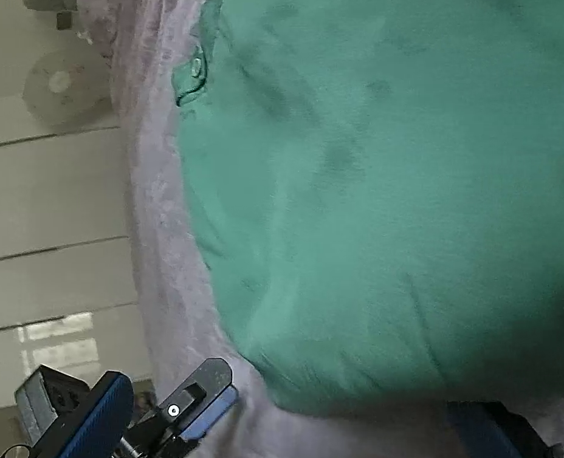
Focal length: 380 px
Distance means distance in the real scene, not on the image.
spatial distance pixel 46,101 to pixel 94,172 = 0.53 m
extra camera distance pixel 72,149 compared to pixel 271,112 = 1.78 m
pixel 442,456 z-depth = 0.11 m
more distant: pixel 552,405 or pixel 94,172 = Pixel 94,172
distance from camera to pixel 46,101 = 1.71 m
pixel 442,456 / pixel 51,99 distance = 2.26 m
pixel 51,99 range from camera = 1.72 m
